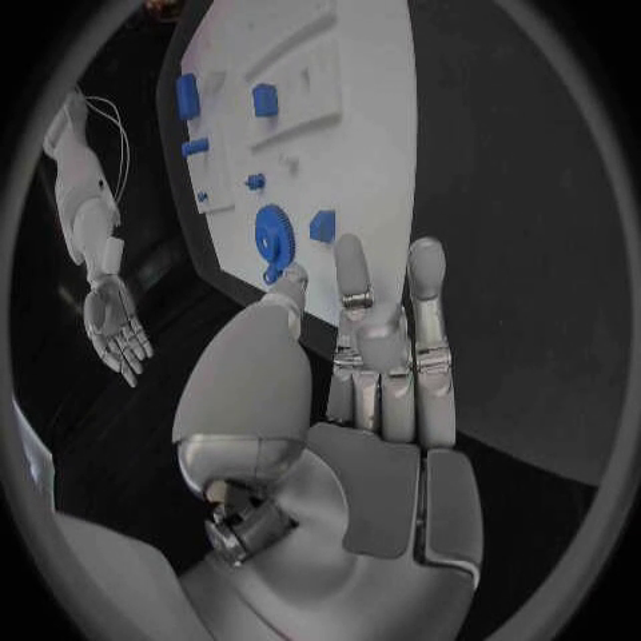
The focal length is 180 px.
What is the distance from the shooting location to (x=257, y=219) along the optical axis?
18.5cm

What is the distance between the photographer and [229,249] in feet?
0.981

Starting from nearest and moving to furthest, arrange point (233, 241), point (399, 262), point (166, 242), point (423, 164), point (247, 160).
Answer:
point (423, 164), point (399, 262), point (247, 160), point (233, 241), point (166, 242)

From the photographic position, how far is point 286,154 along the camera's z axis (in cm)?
13.8

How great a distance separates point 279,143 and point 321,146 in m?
0.048

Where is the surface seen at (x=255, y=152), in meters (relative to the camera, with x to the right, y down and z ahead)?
(-0.073, -0.145, 0.156)

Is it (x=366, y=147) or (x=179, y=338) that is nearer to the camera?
(x=366, y=147)

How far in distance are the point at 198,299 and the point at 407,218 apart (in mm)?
1531

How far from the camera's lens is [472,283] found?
0.335 feet

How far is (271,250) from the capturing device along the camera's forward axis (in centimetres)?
18.4

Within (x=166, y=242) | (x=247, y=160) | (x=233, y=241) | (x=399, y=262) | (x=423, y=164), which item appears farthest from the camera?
(x=166, y=242)

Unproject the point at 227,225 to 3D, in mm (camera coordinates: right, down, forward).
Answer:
(-159, -128, 262)

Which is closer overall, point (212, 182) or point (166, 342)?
point (212, 182)

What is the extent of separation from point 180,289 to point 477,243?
154.2cm

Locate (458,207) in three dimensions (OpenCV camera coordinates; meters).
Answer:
(0.086, -0.058, 0.088)

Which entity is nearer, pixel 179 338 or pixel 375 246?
pixel 375 246

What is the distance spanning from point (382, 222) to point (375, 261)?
2.6 centimetres

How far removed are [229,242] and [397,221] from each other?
0.937ft

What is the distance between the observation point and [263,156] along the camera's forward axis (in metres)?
0.154

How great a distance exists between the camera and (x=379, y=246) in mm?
132

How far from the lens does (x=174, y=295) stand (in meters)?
1.068

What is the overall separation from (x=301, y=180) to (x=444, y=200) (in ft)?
0.387

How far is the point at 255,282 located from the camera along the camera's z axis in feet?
0.947
